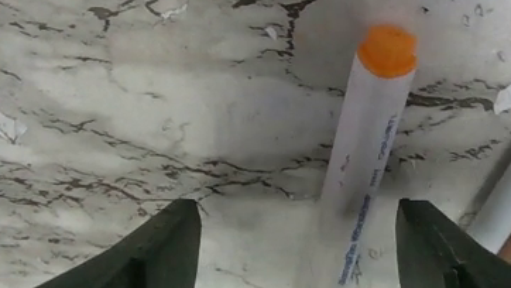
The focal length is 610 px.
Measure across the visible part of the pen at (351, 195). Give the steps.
Real span ≈ 1.2 cm
Edge pixels: (323, 187), (371, 201)
Span in pixels = √((371 − 323)² + (201 − 187)²) = 50 px
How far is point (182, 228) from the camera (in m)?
0.129
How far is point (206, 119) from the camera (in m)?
0.146
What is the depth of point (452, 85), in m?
0.139
